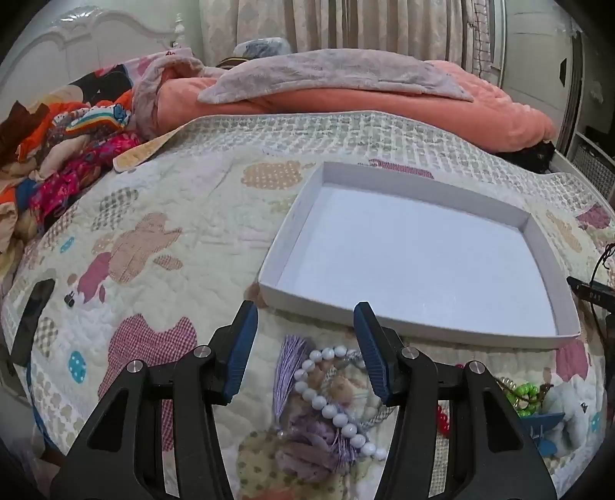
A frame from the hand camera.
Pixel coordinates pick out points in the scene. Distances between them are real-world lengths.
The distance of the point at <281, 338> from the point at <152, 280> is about 6.1in.
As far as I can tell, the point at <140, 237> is 10.4in from the camera.
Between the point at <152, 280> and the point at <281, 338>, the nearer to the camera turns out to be the point at <281, 338>.
